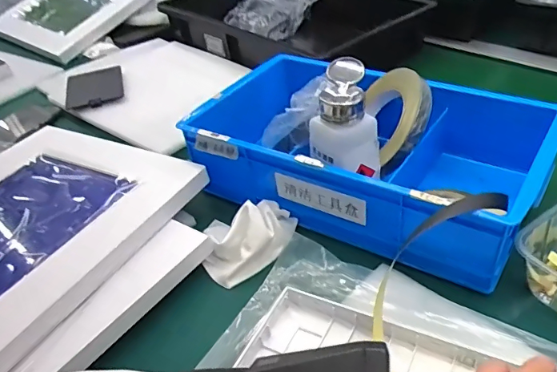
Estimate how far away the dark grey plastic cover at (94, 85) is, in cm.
69.3
